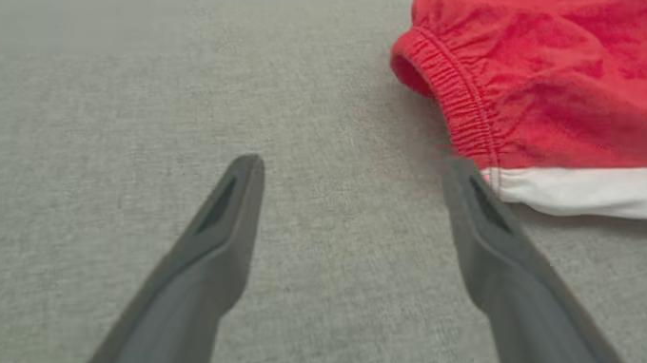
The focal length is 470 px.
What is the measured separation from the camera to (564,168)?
0.17m

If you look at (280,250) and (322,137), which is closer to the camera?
(280,250)

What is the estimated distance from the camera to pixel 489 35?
182mm

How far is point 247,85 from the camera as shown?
24.4cm

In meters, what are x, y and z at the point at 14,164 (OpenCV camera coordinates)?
(-0.129, -0.007, 0.201)

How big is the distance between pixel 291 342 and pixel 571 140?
0.413 feet

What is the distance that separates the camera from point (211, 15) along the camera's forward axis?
312 millimetres

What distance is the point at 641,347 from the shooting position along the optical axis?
15.6 centimetres

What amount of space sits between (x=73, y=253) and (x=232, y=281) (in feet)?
0.37

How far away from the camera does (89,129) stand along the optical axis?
0.22 meters

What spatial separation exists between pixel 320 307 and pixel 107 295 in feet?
0.23

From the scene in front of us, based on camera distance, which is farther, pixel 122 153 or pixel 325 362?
pixel 122 153

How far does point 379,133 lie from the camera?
0.22m

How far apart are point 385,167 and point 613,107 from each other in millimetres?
94

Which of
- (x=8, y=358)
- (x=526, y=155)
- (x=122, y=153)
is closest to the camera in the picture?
(x=8, y=358)

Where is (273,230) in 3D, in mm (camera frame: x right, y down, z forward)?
(-19, 18, 181)

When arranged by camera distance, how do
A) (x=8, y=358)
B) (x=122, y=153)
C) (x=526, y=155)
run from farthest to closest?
(x=122, y=153), (x=526, y=155), (x=8, y=358)

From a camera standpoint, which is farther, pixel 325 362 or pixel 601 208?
pixel 601 208

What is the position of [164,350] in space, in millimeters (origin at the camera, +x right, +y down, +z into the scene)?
(-22, 24, 69)

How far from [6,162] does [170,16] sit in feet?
0.50

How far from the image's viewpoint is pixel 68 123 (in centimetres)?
22.0

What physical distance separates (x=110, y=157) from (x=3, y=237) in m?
0.05

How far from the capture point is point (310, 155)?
20.9cm
